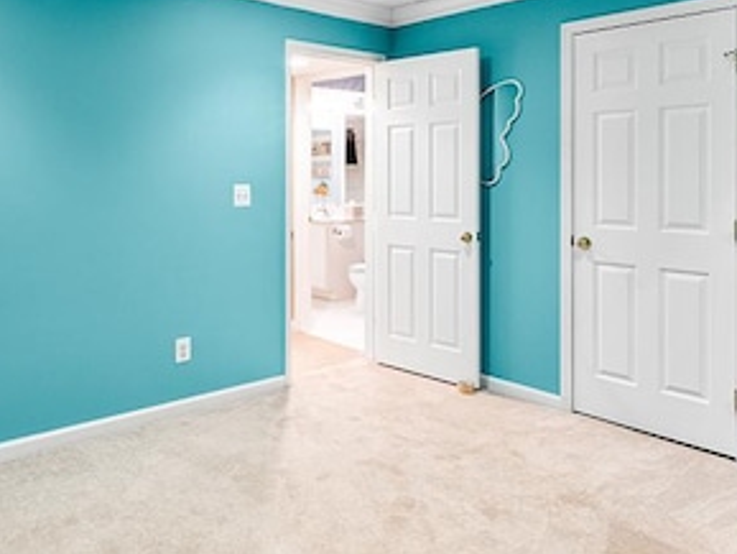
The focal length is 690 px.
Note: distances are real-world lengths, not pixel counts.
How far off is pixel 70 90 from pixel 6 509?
189 cm

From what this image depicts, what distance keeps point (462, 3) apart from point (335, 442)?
276 centimetres

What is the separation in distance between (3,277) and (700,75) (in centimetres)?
344

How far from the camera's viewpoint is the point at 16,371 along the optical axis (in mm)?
3123

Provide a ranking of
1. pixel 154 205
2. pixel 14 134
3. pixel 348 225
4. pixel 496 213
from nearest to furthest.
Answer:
pixel 14 134 → pixel 154 205 → pixel 496 213 → pixel 348 225

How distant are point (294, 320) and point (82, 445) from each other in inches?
124

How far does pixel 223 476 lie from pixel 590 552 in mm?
1470

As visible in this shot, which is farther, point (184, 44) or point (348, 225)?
point (348, 225)

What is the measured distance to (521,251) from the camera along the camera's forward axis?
168 inches

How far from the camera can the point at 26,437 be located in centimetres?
319

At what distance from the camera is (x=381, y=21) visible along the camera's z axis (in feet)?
15.4

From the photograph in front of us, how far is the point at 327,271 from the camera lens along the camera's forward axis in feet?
25.5

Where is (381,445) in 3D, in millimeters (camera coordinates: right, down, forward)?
(35, 803, 3522)

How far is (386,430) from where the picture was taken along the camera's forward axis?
3738 millimetres

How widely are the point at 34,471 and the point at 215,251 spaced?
1470 mm

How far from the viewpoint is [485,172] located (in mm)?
4373

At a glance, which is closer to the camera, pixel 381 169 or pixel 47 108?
pixel 47 108

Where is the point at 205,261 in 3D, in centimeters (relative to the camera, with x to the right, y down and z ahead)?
(-94, -9, 387)

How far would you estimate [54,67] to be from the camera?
3.10 m

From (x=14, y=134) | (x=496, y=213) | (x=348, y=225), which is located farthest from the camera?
(x=348, y=225)

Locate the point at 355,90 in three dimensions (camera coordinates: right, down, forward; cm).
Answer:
(-18, -216, 785)

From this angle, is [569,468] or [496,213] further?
[496,213]

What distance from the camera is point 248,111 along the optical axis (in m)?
3.96
